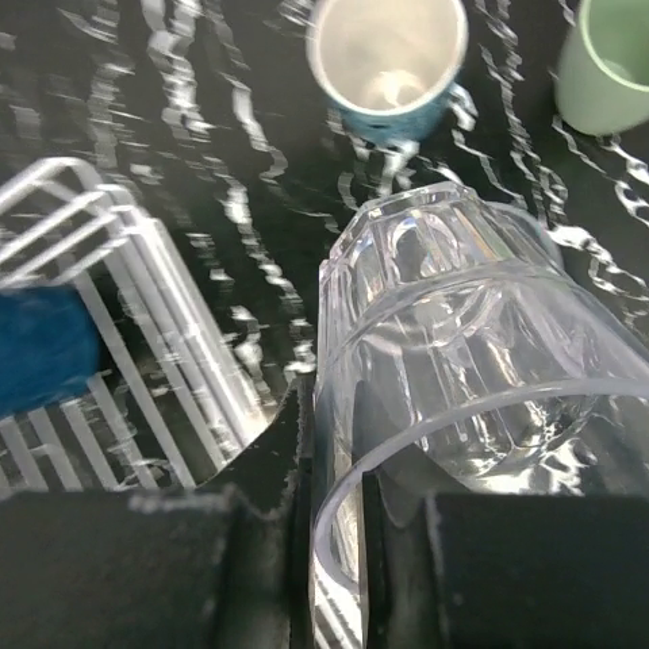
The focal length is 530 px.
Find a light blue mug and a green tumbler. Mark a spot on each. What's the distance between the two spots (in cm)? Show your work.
Light blue mug: pixel (387, 57), depth ≈ 35.8 cm
Green tumbler: pixel (636, 54), depth ≈ 32.0 cm
Offset across the image ≈ 15.0 cm
Depth offset = 35.8 - 32.0 = 3.8 cm
Straight-line distance = √(offset across the image² + depth offset²) = √(15.0² + 3.8²) = 15.5 cm
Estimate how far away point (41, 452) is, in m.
0.429
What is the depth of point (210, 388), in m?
0.407
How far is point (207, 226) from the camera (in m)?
0.402
